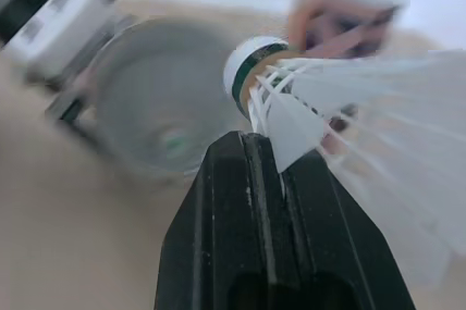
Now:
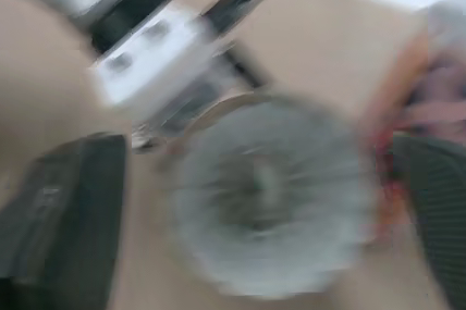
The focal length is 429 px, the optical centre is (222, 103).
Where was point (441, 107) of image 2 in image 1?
[330, 44]
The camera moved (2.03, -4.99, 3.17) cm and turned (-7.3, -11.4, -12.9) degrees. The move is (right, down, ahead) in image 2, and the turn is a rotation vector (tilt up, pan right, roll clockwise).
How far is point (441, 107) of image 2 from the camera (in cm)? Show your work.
Match in image 1: (330, 44)
Lens distortion: small
Without the rotation = (330, 44) rotated by (7.3, 11.4, 12.9) degrees = (449, 19)
Parallax in y = 19 − 107 = -88 px
Pixels from centre = 19 − 103 = -84 px
Depth = (focal length × move down − pixels from centre × move ahead) / parallax = (429 × (-4.99) − (-84) × 3.17) / (-88) = (-2140.71 − (-266.28)) / (-88) = -1874.43 / (-88) = 21.3 cm
